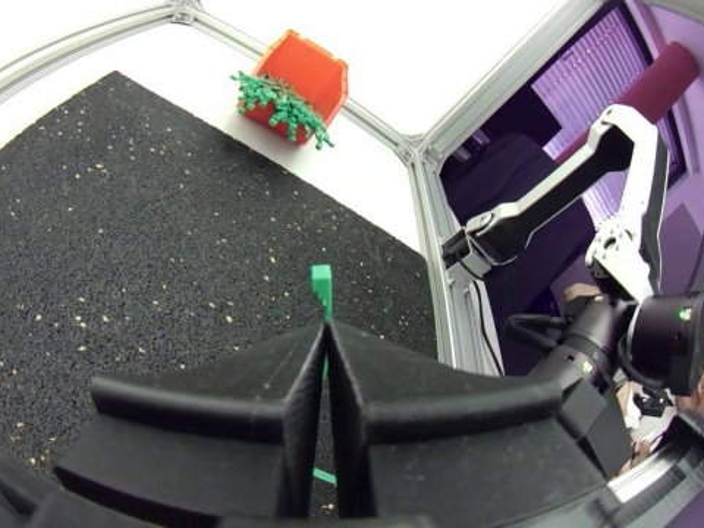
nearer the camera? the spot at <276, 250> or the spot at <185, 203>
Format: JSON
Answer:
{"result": "spot at <185, 203>"}
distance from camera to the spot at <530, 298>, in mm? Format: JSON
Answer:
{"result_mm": 1072}
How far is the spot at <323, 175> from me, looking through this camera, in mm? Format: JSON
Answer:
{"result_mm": 525}
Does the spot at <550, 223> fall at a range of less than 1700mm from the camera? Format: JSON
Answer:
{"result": true}
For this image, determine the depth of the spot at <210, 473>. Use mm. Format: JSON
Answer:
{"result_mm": 31}
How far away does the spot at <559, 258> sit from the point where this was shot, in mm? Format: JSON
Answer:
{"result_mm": 993}
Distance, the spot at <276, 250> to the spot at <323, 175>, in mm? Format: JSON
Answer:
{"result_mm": 213}
